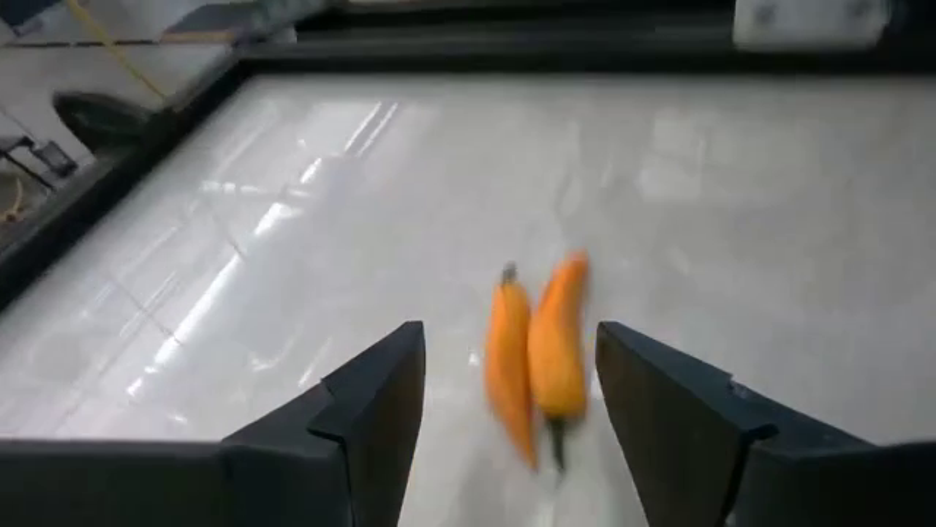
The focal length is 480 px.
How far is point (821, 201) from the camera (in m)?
0.15
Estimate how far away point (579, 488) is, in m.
0.11
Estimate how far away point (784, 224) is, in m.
0.14
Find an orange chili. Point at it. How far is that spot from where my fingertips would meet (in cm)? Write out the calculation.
Where the fingertips would meet: at (515, 352), depth ≈ 11.0 cm
Orange chili: at (534, 359), depth ≈ 12.9 cm
Ahead = object depth - fingertip depth = 12.9 - 11.0 = 1.9 cm
Right of the fingertips ≈ 0.7 cm
Down from the fingertips ≈ 0.5 cm
Straight-line distance = √(ahead² + right² + down²) = √(1.9² + 0.7² + 0.5²) = 2.1 cm
